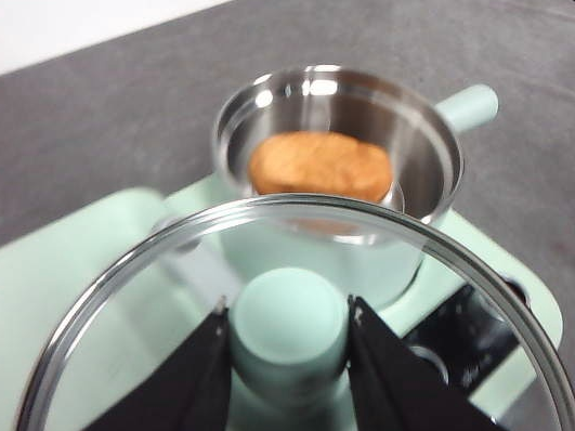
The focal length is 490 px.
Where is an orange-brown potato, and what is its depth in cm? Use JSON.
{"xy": [336, 164], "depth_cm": 30.5}
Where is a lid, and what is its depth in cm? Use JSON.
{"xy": [458, 315], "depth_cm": 32.6}
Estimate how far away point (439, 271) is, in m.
0.352
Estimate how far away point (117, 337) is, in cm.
26.9
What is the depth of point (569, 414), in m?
0.139
